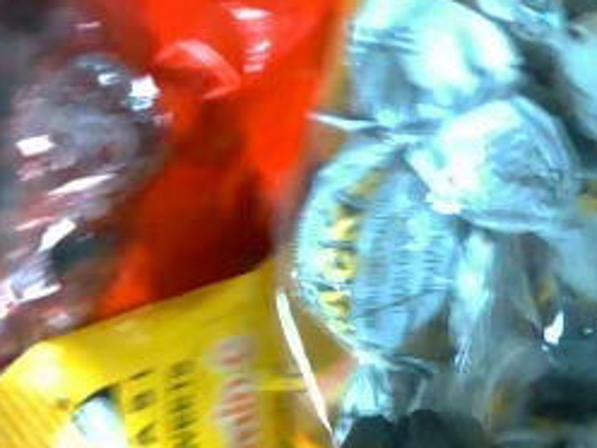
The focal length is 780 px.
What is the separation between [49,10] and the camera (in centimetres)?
11.7

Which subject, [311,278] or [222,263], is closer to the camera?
[311,278]

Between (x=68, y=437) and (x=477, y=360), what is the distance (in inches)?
2.65

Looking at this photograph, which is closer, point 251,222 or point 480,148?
point 480,148

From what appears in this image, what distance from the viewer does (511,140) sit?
84mm

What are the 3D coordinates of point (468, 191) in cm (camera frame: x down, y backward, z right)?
(-0.4, -8.8, 2.0)

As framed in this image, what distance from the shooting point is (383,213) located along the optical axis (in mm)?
94

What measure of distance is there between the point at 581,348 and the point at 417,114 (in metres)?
0.032

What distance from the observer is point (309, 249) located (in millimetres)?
99

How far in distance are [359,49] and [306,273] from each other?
2.9 cm

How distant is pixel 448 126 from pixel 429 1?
1.4 centimetres

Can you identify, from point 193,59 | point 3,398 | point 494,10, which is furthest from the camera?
point 3,398

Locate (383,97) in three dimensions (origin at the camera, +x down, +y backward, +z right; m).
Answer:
(-0.015, -0.092, 0.010)

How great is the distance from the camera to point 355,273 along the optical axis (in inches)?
3.79

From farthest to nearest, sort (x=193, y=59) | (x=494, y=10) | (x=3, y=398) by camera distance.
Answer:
(x=3, y=398) → (x=193, y=59) → (x=494, y=10)

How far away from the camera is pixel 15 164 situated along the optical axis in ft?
0.407

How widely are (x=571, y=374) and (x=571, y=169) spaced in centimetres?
2.3

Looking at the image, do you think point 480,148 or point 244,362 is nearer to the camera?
point 480,148

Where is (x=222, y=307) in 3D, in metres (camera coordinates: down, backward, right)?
(0.012, -0.119, -0.011)

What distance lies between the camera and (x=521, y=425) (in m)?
0.087

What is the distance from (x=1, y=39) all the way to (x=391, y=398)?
3.09 inches

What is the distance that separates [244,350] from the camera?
0.117 metres

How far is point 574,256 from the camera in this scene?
0.276 ft
